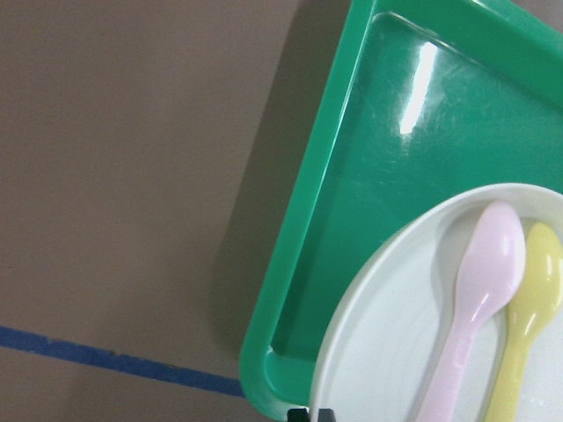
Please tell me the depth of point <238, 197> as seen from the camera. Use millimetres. ~233mm.
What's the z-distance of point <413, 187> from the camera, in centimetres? ~26.5cm.
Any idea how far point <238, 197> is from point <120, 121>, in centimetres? ~7.4cm.
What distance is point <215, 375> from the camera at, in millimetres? ~240mm.
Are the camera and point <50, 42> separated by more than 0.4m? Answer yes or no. No.
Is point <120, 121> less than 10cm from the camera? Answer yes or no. No.
